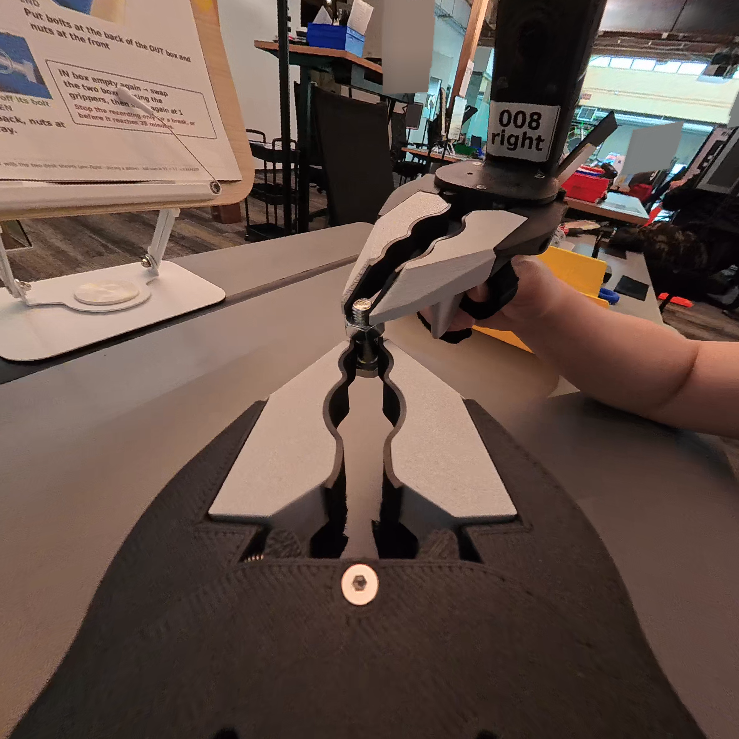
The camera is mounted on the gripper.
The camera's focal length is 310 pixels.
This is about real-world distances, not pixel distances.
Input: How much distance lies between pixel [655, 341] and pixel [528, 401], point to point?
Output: 5 inches.
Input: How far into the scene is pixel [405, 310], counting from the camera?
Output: 5 inches.
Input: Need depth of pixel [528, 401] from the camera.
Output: 14 inches.
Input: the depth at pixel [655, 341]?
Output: 12 inches.
